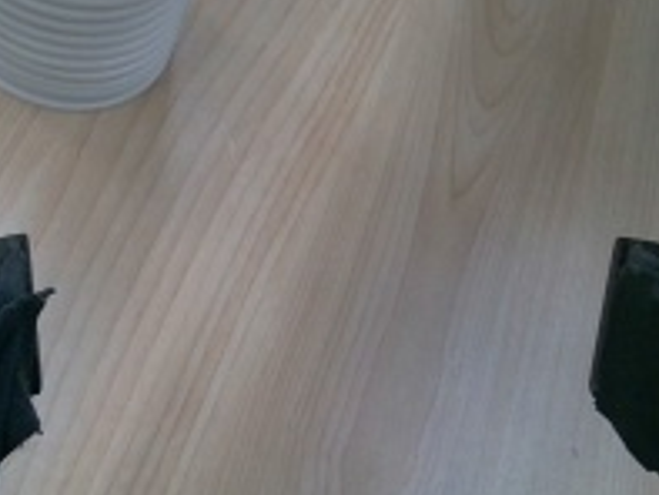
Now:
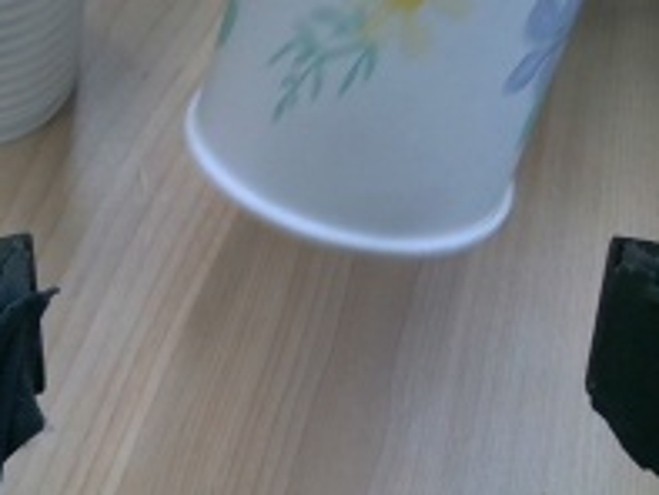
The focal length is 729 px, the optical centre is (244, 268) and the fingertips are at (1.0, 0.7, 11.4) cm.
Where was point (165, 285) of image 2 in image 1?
[250, 244]
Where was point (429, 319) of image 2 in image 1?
[480, 286]
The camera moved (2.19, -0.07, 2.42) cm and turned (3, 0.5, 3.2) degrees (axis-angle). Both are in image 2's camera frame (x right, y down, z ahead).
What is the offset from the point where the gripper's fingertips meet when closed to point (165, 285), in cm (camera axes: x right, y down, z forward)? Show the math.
Match in image 1: (250, 244)
Lens distortion: small
Corrected for the turn = (250, 244) rotated by (-3, -0.5, -3.2) degrees = (243, 282)
Disparity in x = 243 - 165 = 78 px
Pixels from centre = 243 - 244 = -1 px
Depth = (focal length * move right - pixels from centre * move ahead) / disparity = (729 * 2.19 - (-1) * 2.42) / 78 = (1596.51 - (-2.42)) / 78 = 1598.93 / 78 = 20.5 cm
Right of the camera = (x - centre x) * depth / focal length = (165 - 244) * 20.5 / 729 = -2.2 cm
Down from the camera = (y - centre y) * depth / focal length = (285 - 268) * 20.5 / 729 = 0.5 cm
Offset = (right, down, depth) - fingertips = (-2.2, 0.5, 20.5) - (1.0, 0.7, 11.4) = (-3.2, -0.2, 9.1) cm
Would the fingertips close on that exact spot? no
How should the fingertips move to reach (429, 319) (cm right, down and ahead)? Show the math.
Match in image 1: (480, 286)
Lens distortion: small
Corrected for the turn = (480, 286) rotated by (-3, -0.5, -3.2) degrees = (475, 311)
Disparity in x = 475 - 429 = 46 px
Pixels from centre = 475 - 244 = 231 px
Depth = (focal length * move right - pixels from centre * move ahead) / disparity = (729 * 2.19 - 231 * 2.42) / 46 = (1596.51 - 559.02) / 46 = 1037.49 / 46 = 22.6 cm
Right of the camera = (x - centre x) * depth / focal length = (429 - 244) * 22.6 / 729 = 5.7 cm
Down from the camera = (y - centre y) * depth / focal length = (319 - 268) * 22.6 / 729 = 1.6 cm
Offset = (right, down, depth) - fingertips = (5.7, 1.6, 22.6) - (1.0, 0.7, 11.4) = (4.7, 0.9, 11.2) cm
Would the fingertips close on that exact spot? no
